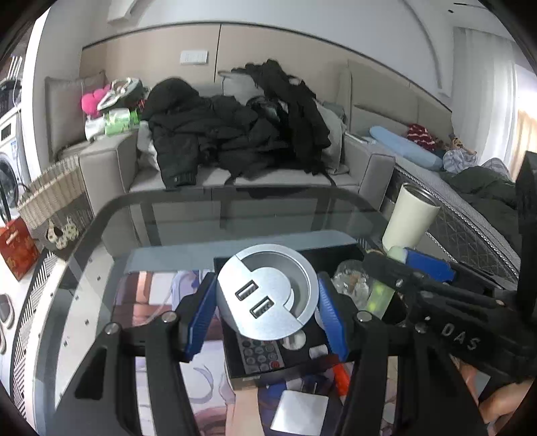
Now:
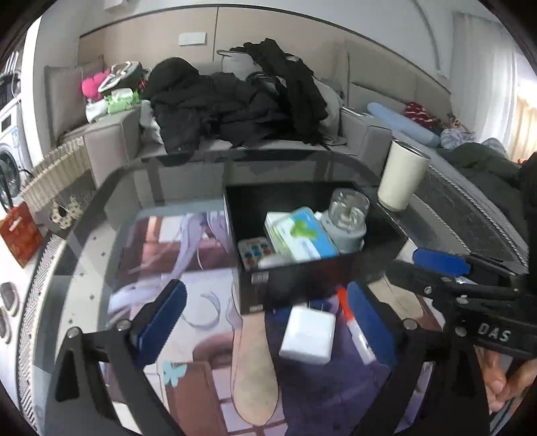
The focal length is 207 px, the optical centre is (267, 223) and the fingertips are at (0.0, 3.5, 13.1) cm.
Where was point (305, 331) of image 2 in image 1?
[297, 414]
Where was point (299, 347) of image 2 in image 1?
[290, 427]
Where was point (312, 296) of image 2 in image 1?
[306, 372]
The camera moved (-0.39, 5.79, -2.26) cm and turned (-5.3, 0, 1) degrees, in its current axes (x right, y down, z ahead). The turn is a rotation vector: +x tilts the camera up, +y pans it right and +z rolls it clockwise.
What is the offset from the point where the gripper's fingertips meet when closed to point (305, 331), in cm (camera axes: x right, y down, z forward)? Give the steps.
In image 1: (297, 414)
Lens distortion: too large to triangulate
Estimated depth ≈ 15.1 cm
Right of the camera ≈ 3.2 cm
Down from the camera ≈ 9.0 cm
From the fingertips = (right, down, depth) - fingertips = (3.2, 9.0, 15.1) - (0.0, 3.5, 13.1) = (3.2, 5.5, 2.0) cm
Between the fingers? no
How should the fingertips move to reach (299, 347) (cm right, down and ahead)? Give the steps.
In image 1: (290, 427)
Lens distortion: too large to triangulate
Estimated depth ≈ 14.0 cm
Right of the camera ≈ 2.5 cm
Down from the camera ≈ 9.8 cm
From the fingertips = (right, down, depth) - fingertips = (2.5, 9.8, 14.0) - (0.0, 3.5, 13.1) = (2.5, 6.3, 0.9) cm
Between the fingers? no
